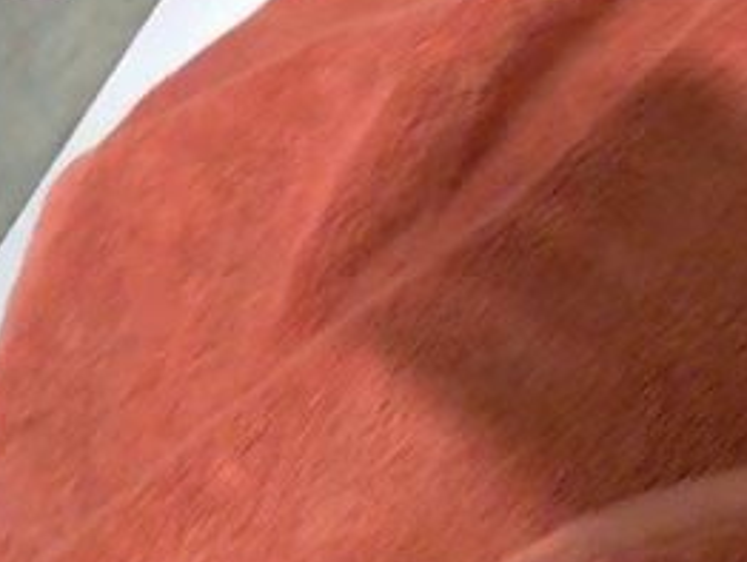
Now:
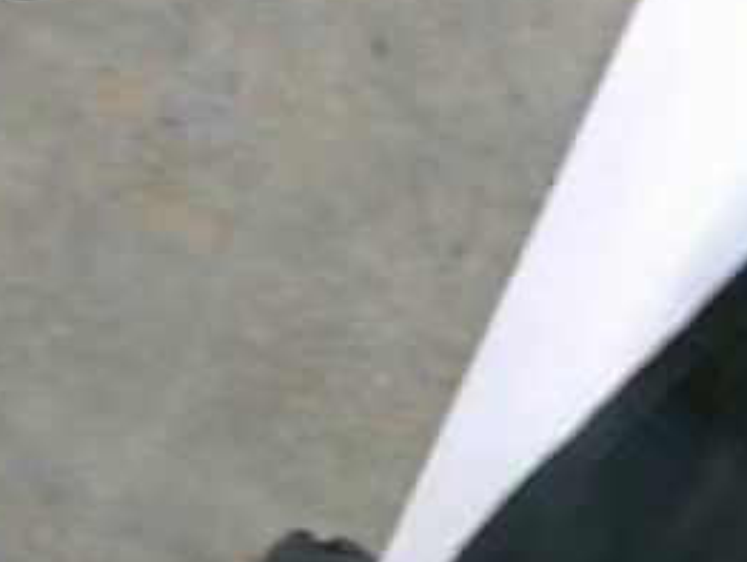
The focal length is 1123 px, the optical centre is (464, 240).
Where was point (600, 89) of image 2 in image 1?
[63, 150]
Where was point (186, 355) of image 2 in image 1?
out of view
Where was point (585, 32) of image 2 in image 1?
[57, 101]
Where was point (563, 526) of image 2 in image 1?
out of view
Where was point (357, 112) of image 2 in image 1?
out of view
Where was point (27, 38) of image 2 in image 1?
out of view
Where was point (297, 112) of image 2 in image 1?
out of view
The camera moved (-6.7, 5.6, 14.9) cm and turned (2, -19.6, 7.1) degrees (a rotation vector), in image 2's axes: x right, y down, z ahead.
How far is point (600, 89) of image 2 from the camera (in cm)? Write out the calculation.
In image 1: (63, 150)
Lens distortion: small
Without the rotation = (63, 150) rotated by (-2, 19.6, -7.1) degrees = (457, 218)
Parallax in x = 457 - 600 = -143 px
Pixels from centre = 457 - 464 = -7 px
Depth = (focal length × move right - pixels from centre × move ahead) / parallax = (1123 × (-6.7) - (-7) × 14.9) / (-143) = (-7524.1 - (-104.3)) / (-143) = -7419.8 / (-143) = 51.9 cm
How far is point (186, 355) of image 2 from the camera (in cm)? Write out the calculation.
In image 1: out of view, so can't triangulate
Estimated depth ≈ 49.8 cm
